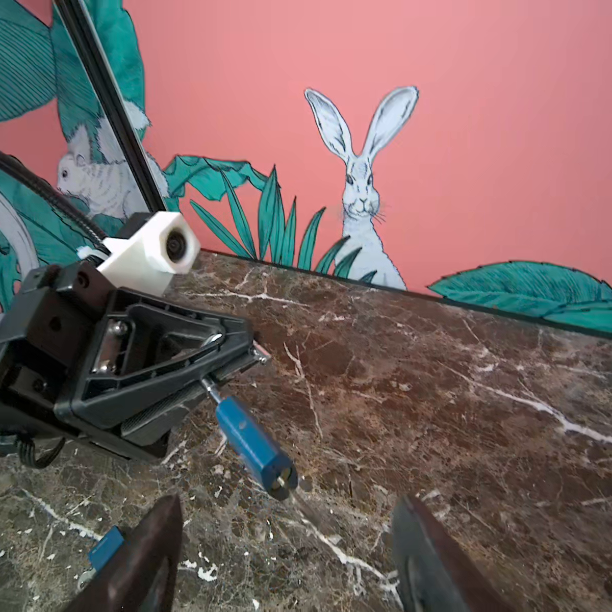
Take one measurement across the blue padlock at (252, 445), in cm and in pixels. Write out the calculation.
Physical size ~ 4.3 cm
Opposite edges: (217, 405), (292, 491)
Apparent size = sqrt((292 - 217)**2 + (491 - 405)**2) = 114 px
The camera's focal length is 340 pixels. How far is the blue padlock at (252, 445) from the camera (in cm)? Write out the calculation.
Depth = focal length * physical size / apparent size = 340 * 4.3 / 114 = 12.8 cm
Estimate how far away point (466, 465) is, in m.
0.367
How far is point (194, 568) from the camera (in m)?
0.348
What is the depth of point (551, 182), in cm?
41.9
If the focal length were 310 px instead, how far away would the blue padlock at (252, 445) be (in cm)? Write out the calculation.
Depth = focal length * physical size / apparent size = 310 * 4.3 / 114 = 11.7 cm
